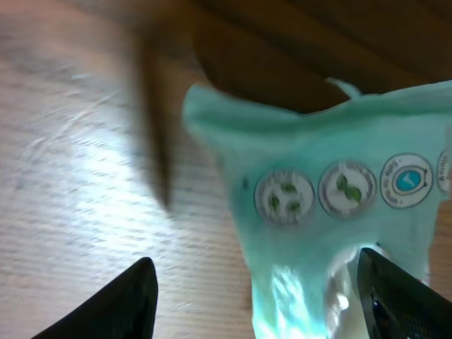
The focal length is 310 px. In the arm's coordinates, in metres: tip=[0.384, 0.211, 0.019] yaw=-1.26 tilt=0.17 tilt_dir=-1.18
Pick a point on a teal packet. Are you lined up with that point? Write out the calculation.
Teal packet: at (337, 179)
Going straight down, the gripper lands at: (240, 241)
Offset right in the picture: about 0.032 m
Offset up in the picture: about 0.025 m
Picture right, in the arm's axes = (cos(yaw), sin(yaw)) = (cos(-1.26), sin(-1.26)) = (0.306, -0.952)
Picture up, in the arm's axes = (-sin(yaw), cos(yaw)) = (0.952, 0.306)
Move = offset right * picture right + offset up * picture up = 0.032 * (0.306, -0.952) + 0.025 * (0.952, 0.306) = (0.034, -0.023) m
New position = tip + move = (0.384, 0.211) + (0.034, -0.023) = (0.418, 0.188) m
Length of the move = sqrt(0.034^2 + (-0.023)^2) = 0.041 m
Lined up (within 0.02 m)? 0.041 >= 0.02, so no
